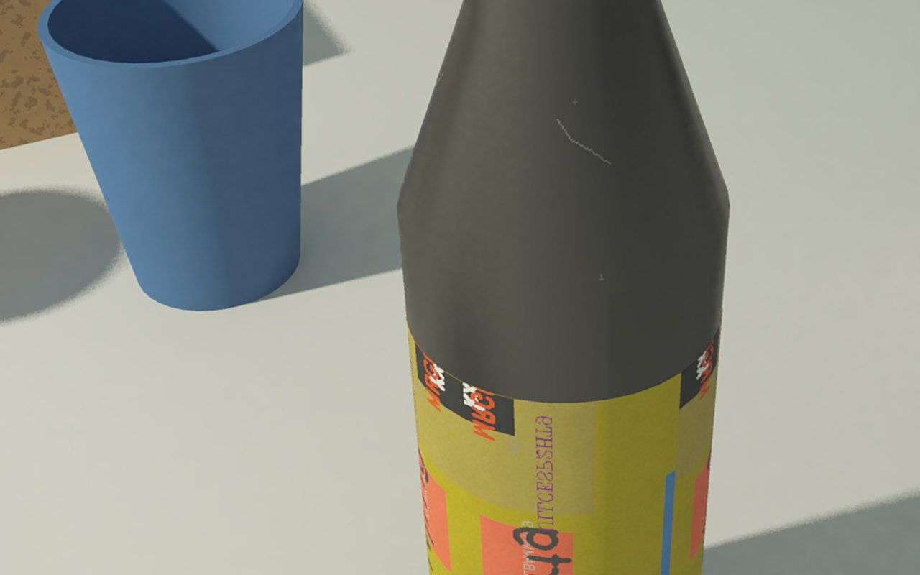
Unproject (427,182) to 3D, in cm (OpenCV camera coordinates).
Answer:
(-0.6, -1.8, 23.6)

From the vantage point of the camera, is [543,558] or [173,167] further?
[173,167]

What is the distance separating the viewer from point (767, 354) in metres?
0.428

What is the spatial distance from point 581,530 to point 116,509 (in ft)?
0.578

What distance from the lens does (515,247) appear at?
0.740ft

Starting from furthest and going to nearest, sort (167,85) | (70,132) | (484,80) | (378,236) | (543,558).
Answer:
(70,132) > (378,236) > (167,85) > (543,558) > (484,80)

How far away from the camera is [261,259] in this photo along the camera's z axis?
1.492 ft

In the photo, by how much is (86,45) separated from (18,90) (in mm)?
110

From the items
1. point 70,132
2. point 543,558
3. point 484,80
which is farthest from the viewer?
point 70,132

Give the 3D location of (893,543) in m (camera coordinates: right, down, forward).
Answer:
(0.114, 0.067, 0.363)

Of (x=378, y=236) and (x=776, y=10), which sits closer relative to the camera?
(x=378, y=236)

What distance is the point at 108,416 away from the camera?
0.420 meters

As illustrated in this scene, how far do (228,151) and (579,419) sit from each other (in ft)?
0.690

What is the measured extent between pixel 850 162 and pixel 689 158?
1.008 ft

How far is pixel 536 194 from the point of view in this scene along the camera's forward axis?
22.2cm

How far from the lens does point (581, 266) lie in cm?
22.5

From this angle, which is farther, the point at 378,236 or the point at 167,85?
the point at 378,236

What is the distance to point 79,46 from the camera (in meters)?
0.445

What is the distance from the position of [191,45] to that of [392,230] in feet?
0.310

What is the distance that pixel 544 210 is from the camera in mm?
223

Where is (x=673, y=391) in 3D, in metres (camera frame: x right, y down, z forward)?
(0.038, 0.019, 0.247)

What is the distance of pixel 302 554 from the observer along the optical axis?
37.0 centimetres

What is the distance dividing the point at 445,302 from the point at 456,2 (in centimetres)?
43.1
